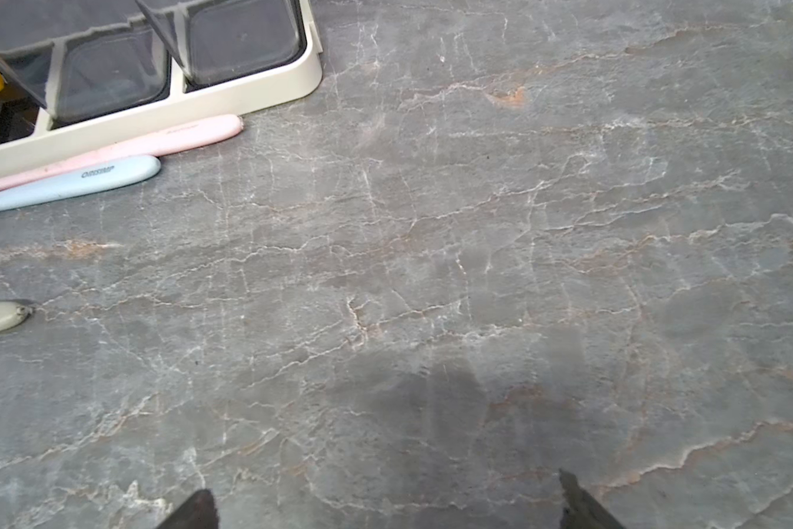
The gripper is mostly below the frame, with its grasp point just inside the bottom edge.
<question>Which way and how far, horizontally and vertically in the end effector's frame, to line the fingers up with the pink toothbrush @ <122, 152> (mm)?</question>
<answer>149 mm left, 54 mm up</answer>
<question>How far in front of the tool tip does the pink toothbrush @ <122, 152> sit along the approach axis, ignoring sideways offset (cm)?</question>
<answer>Approximately 16.6 cm</answer>
